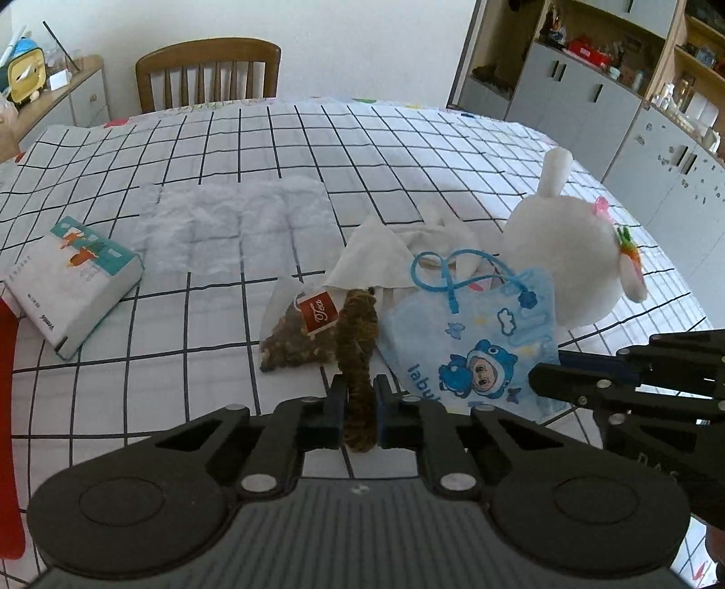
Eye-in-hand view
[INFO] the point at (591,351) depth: 224 millimeters
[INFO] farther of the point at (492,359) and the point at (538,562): The point at (492,359)
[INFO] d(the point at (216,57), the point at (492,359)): 1019 millimeters
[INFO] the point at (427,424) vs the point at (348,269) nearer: The point at (427,424)
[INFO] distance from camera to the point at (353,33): 871 millimeters
